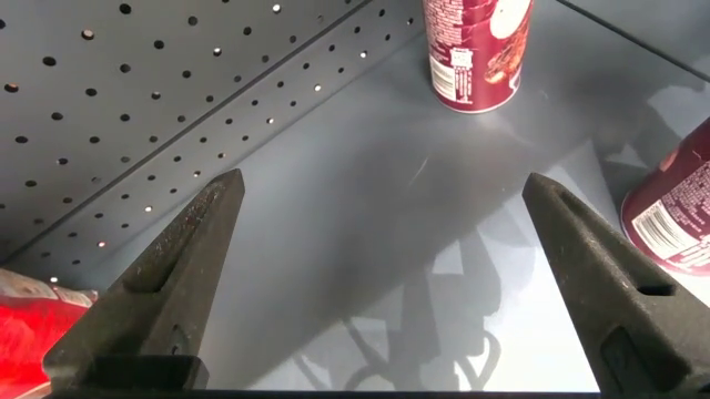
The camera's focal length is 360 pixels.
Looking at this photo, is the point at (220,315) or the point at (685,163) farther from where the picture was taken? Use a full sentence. Looking at the point at (220,315) and the point at (685,163), the one further back is the point at (220,315).
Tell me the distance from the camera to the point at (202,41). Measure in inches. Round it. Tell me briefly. The point at (202,41) sits 9 inches from the camera.
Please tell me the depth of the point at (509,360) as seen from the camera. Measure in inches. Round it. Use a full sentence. The z-distance from the camera to the point at (509,360) is 8 inches.
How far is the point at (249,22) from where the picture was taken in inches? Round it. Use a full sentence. The estimated depth of the point at (249,22) from the camera is 9 inches.
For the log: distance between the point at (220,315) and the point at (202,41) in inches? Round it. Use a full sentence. Measured point to point, the point at (220,315) and the point at (202,41) are 7 inches apart.
